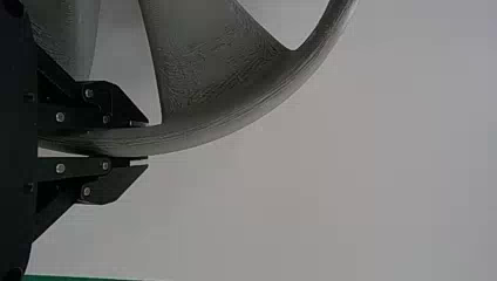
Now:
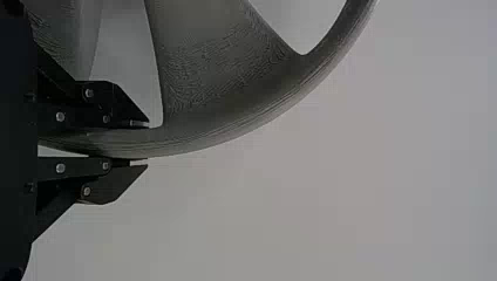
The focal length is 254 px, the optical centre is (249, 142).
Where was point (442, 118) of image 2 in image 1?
[402, 128]
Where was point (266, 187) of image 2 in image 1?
[247, 189]
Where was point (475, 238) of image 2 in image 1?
[432, 234]
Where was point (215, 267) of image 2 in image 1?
[201, 261]
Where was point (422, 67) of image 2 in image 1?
[384, 83]
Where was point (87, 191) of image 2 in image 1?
on the gripper
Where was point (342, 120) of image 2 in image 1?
[315, 129]
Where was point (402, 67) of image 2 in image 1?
[367, 83]
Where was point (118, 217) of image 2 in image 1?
[114, 215]
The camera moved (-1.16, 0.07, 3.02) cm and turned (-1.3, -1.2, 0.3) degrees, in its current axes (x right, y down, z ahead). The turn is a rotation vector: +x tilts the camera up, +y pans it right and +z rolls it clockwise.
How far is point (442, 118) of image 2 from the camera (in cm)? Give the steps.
Same point in image 1: (402, 128)
Lens distortion: small
Without the rotation = (402, 128) rotated by (1.3, 1.2, -0.3) degrees = (409, 121)
Disparity in x = 409 − 442 = -33 px
Pixels from centre = 409 − 249 = 160 px
Depth = (focal length × move right − pixels from centre × move ahead) ÷ disparity = (254 × (-1.16) − 160 × 3.02) ÷ (-33) = (-294.64 − 483.2) ÷ (-33) = -777.84 ÷ (-33) = 23.6 cm
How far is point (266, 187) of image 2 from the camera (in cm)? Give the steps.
Same point in image 1: (247, 189)
Lens distortion: small
Without the rotation = (247, 189) rotated by (1.3, 1.2, -0.3) degrees = (253, 183)
Disparity in x = 253 − 266 = -13 px
Pixels from centre = 253 − 249 = 4 px
Depth = (focal length × move right − pixels from centre × move ahead) ÷ disparity = (254 × (-1.16) − 4 × 3.02) ÷ (-13) = (-294.64 − 12.08) ÷ (-13) = -306.72 ÷ (-13) = 23.6 cm
